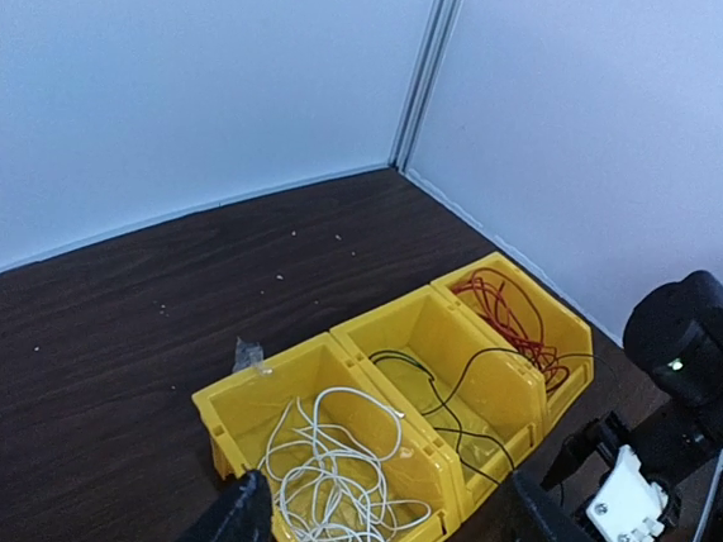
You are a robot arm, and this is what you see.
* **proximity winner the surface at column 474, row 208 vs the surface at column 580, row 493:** surface at column 580, row 493
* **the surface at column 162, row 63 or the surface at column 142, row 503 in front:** surface at column 142, row 503
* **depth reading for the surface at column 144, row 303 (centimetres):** 41.1
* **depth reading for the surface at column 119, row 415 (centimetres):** 31.3
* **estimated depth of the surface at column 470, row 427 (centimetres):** 37.4
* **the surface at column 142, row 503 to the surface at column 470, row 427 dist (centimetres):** 29.4
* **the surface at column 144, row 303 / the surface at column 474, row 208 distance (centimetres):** 53.9
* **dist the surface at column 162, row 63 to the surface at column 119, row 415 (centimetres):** 37.3
